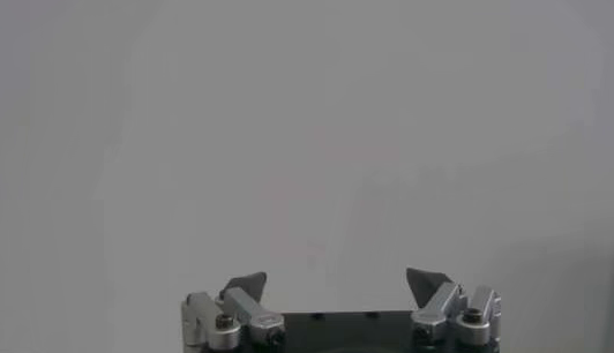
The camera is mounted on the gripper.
camera-to-spot at pixel x=217, y=227 distance (cm):
43.8
the spot at pixel x=308, y=297 or the spot at pixel x=559, y=6 farther away:
spot at pixel x=559, y=6
the spot at pixel x=316, y=88 camera depth (cm):
46.9
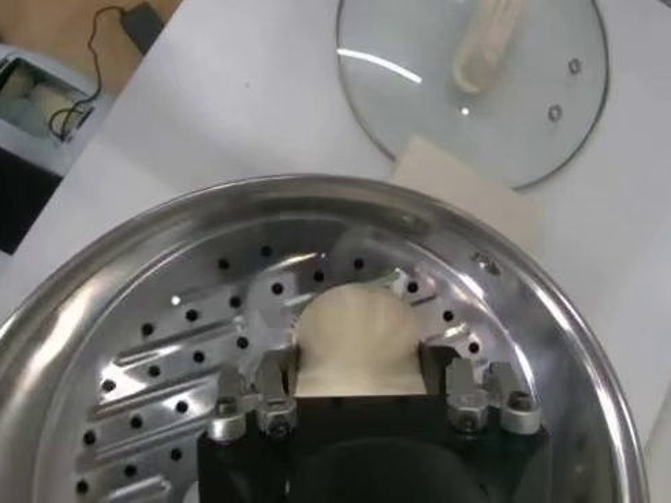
camera-to-spot at pixel x=160, y=115 distance (cm):
40.7
the spot at pixel x=18, y=26 or the spot at pixel x=278, y=449 farther away:
spot at pixel x=18, y=26
the spot at pixel x=476, y=189 camera depth (cm):
42.3
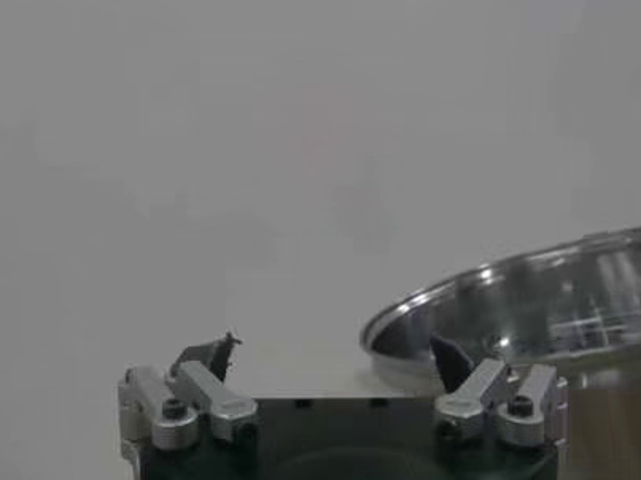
camera-to-spot at pixel x=156, y=67 distance (cm):
57.9
the spot at pixel x=205, y=323 camera depth (cm):
63.2
